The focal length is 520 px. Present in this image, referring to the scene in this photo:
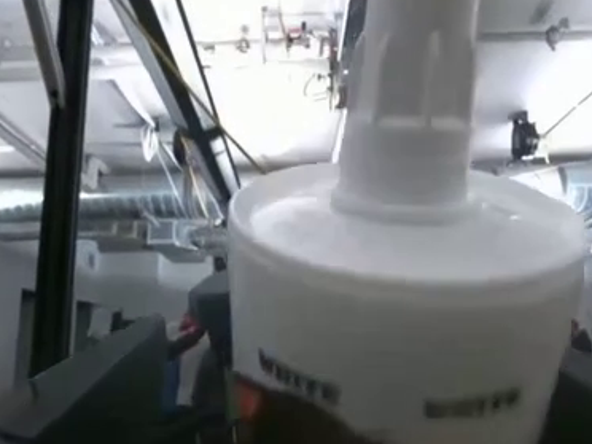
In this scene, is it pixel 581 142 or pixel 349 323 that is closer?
pixel 349 323

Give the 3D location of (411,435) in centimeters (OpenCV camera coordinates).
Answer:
(1.5, 2.7, 6.5)

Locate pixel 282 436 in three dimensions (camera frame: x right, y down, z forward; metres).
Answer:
(-0.002, 0.030, 0.071)

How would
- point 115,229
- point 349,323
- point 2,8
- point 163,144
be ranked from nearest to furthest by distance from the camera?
point 349,323 < point 2,8 < point 163,144 < point 115,229

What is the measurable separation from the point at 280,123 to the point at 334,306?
13.739 ft

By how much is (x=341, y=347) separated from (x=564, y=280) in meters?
0.028

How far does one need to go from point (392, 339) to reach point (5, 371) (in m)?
5.914

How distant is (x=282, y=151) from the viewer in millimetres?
4563

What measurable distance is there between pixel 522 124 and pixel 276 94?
2.199 meters

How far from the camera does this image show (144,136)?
434.3 cm

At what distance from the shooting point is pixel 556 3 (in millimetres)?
3215

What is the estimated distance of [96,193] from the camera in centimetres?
484.1

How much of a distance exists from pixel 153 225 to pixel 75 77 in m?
4.931

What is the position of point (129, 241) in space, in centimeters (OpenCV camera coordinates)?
(-178.4, 20.7, 546.2)

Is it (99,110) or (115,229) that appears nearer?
(99,110)

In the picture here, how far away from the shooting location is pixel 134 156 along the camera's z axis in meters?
4.659

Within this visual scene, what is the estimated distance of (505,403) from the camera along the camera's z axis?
0.065m

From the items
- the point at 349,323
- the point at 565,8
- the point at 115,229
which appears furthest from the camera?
the point at 115,229

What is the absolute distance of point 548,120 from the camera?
14.716ft

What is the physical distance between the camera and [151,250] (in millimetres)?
5544

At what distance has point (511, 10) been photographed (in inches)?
129.21

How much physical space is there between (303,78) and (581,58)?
6.320 feet

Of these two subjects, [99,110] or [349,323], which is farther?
[99,110]
